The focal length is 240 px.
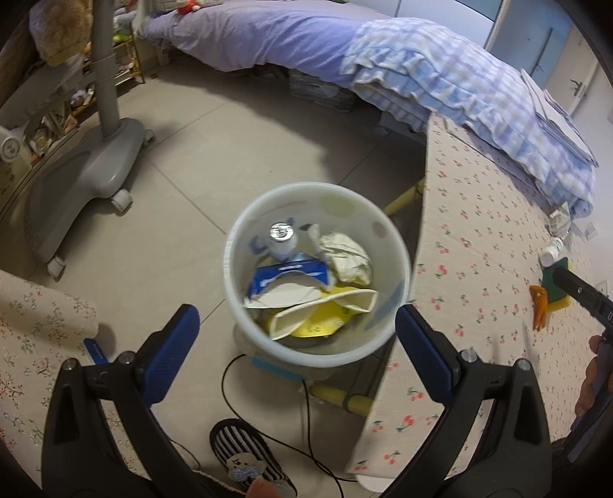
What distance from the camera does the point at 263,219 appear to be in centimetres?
25.6

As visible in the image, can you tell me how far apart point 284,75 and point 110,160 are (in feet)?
2.65

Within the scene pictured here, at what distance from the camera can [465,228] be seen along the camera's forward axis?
0.25 m

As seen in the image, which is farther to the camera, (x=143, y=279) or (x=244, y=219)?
(x=143, y=279)

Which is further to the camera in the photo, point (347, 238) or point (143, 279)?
point (143, 279)

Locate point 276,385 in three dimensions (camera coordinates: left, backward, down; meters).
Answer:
(0.042, -0.415, 0.294)

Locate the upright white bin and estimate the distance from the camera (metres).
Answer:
(399, 245), 0.234 metres

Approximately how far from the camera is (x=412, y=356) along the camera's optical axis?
83 millimetres

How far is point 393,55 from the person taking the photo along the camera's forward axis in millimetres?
349

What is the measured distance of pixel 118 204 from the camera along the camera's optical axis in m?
0.52

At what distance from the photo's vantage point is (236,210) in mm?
589

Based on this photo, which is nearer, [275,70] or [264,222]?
[264,222]

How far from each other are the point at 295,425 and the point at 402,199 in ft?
1.88

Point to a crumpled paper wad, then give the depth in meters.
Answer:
(347,259), 0.273 meters

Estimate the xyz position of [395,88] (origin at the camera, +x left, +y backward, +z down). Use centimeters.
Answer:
(-21.0, -39.4, -32.5)

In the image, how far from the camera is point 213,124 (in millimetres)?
747

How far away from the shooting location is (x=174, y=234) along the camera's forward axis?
0.54 meters

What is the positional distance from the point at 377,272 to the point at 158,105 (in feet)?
3.68

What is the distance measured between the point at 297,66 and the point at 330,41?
0.14m
